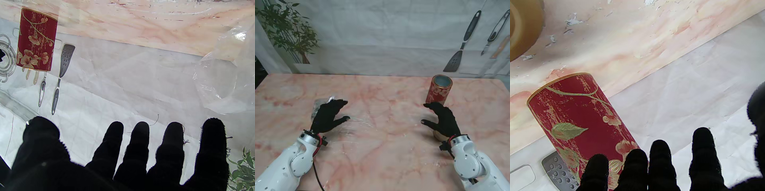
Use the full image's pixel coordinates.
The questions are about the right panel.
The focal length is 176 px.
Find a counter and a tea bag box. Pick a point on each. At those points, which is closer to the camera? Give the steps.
Counter: at (635, 47), depth ≈ 27.8 cm
Tea bag box: at (580, 127), depth ≈ 22.8 cm
Comparison: 22.8 < 27.8
Closer: tea bag box
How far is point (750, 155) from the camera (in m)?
0.554
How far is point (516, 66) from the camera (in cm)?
15.9
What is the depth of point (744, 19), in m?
0.633
